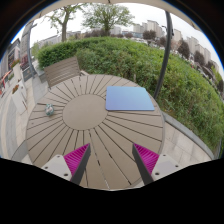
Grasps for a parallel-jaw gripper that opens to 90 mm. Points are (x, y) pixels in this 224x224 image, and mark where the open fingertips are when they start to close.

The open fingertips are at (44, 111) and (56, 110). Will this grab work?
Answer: Yes

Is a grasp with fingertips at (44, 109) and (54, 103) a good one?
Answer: No

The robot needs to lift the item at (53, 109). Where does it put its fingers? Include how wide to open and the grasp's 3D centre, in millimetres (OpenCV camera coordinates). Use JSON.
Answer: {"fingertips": [[45, 114], [55, 106]], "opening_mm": 80, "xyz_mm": [-352, -5, 406]}

